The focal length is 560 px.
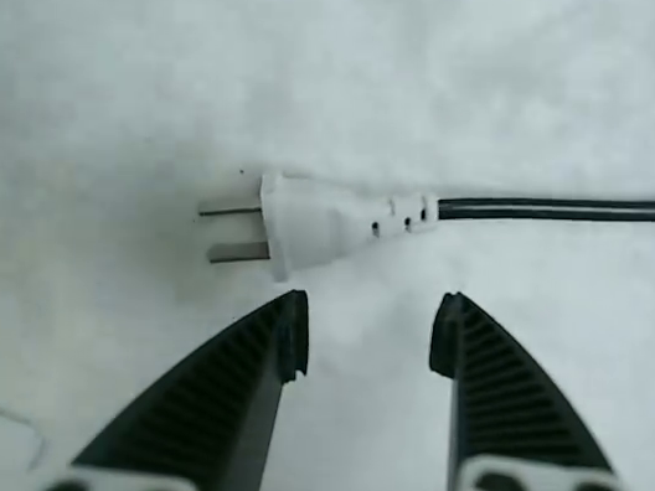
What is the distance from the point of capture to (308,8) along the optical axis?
11.3 cm

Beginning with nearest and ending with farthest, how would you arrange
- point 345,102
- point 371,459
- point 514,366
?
point 514,366, point 345,102, point 371,459

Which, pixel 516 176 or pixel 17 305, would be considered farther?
pixel 17 305

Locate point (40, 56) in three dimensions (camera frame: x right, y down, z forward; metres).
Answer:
(-0.061, -0.040, 0.119)

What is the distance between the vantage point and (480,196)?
0.136m

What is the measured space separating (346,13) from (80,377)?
0.133 metres

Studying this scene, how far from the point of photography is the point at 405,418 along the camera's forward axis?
0.180 m

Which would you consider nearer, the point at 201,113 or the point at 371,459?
the point at 201,113

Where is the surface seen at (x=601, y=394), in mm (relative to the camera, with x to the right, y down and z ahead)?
(83, 45, 173)

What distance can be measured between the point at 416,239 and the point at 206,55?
0.219 ft

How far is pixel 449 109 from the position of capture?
0.125m

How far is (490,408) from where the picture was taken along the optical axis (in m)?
0.094

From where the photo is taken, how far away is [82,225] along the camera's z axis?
0.143 metres

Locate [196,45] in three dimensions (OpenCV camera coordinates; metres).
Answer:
(-0.027, -0.042, 0.117)

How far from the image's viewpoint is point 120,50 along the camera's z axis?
0.388 feet

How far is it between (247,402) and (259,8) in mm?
77

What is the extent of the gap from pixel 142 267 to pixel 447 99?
8.9 centimetres

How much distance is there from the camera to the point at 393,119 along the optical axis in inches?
4.96

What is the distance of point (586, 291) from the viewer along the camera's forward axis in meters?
0.152

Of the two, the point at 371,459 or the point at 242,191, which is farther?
the point at 371,459

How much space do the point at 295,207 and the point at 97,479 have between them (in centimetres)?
7.8

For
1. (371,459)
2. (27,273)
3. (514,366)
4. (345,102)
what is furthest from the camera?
(371,459)

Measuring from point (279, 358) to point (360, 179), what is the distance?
0.151 ft
